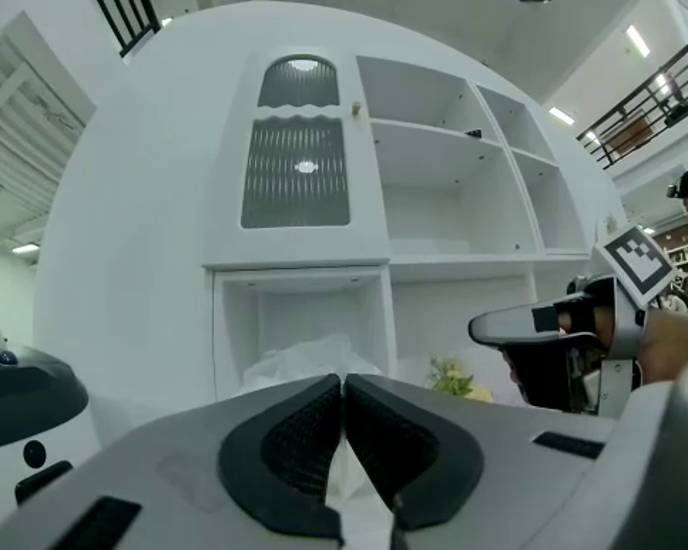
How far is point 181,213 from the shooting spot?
0.557m

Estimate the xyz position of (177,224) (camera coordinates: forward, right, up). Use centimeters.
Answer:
(54.9, -51.1, 15.4)

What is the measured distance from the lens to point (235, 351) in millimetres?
341

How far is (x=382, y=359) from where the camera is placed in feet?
1.140

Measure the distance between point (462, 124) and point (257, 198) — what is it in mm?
719

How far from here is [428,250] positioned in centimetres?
62.9

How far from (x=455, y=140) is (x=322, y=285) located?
0.482m

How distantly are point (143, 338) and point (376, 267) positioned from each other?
0.677 metres

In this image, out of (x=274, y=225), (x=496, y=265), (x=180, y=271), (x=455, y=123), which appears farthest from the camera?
(x=455, y=123)

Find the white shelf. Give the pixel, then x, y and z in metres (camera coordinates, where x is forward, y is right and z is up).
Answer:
[304, 255], at (0.316, -0.060, 0.029)

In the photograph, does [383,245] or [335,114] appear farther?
[335,114]

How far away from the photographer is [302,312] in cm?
53.7

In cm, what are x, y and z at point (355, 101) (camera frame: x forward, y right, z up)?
(36.5, 2.5, 35.1)

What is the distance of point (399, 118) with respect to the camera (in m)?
0.698

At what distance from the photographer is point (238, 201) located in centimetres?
32.1

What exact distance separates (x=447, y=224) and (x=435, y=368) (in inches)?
17.95

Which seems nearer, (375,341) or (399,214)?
(375,341)

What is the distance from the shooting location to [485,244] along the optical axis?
585 millimetres
